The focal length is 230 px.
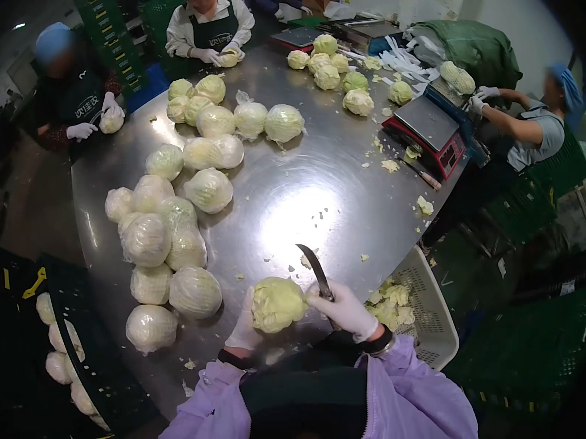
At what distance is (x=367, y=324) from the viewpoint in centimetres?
32.1

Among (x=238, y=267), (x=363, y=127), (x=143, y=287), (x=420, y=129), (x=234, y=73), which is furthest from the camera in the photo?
(x=234, y=73)

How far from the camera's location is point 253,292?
1.333 feet

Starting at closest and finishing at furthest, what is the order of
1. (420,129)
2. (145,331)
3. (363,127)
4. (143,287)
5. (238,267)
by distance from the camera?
(145,331) < (143,287) < (238,267) < (420,129) < (363,127)

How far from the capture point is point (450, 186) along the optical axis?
714 millimetres

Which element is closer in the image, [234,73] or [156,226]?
[156,226]

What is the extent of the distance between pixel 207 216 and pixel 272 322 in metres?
0.41

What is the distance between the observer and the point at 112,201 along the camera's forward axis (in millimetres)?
533

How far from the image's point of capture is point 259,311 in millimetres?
380

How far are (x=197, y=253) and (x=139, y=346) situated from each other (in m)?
0.30

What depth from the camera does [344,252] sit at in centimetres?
61.9

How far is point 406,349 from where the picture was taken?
311mm

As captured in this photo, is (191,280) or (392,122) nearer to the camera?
(191,280)

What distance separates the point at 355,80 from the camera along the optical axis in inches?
31.53

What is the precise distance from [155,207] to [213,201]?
0.18 meters

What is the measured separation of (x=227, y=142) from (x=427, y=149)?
689 millimetres

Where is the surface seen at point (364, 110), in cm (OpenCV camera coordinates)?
(28.7, -42.1, 77.6)

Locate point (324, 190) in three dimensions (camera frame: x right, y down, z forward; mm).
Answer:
(96, -89, 689)

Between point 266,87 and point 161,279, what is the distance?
3.542ft

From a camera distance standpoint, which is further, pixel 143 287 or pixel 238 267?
pixel 238 267

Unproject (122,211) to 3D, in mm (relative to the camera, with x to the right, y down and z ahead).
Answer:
(-519, -24, 543)

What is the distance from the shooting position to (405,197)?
68.1 cm

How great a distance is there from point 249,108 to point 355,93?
421mm
